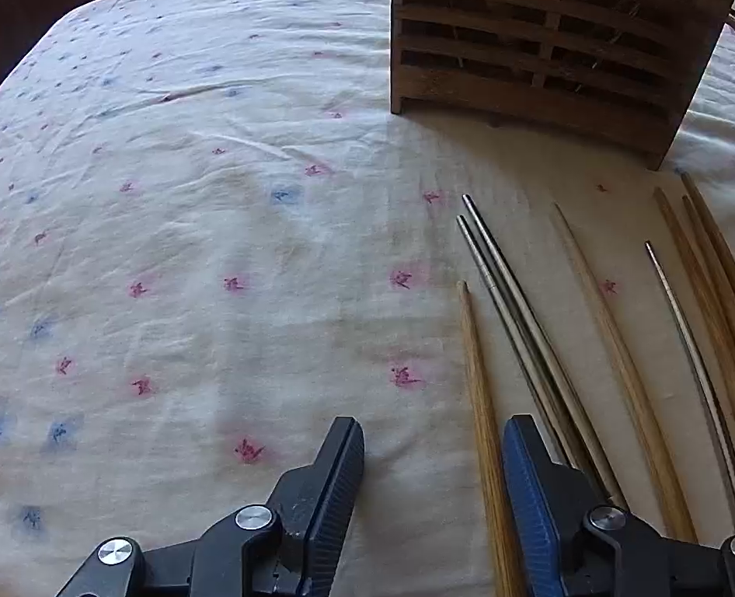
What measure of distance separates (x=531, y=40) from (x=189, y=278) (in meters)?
0.165

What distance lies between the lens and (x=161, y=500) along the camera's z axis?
11.4 centimetres

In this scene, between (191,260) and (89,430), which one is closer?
(89,430)

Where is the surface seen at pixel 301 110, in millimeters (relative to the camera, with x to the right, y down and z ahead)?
(-34, -90, 219)

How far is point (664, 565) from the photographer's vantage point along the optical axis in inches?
2.26

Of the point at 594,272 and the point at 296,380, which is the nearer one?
the point at 296,380

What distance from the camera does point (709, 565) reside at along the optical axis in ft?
0.191

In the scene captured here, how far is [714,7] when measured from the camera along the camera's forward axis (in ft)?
0.421

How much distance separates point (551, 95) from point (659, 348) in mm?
122

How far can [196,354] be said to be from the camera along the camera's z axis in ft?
0.461

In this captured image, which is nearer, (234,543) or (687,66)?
(234,543)

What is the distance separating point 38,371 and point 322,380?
0.335 feet

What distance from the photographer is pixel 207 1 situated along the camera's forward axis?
0.342m

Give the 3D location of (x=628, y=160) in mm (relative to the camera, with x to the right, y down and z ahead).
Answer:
(125, -68, 201)

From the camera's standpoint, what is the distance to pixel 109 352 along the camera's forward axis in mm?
141

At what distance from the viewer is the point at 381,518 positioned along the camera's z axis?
4.39 inches

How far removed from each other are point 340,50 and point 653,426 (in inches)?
10.09

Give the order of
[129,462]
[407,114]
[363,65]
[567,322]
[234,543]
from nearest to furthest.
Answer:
1. [234,543]
2. [129,462]
3. [567,322]
4. [407,114]
5. [363,65]

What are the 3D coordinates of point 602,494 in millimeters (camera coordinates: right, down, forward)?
(63, 54, 112)

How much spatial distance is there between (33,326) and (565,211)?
0.211m

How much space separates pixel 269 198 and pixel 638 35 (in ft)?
0.543

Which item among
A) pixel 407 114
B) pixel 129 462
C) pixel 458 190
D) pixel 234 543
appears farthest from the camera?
pixel 407 114

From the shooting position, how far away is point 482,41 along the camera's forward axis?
182 millimetres
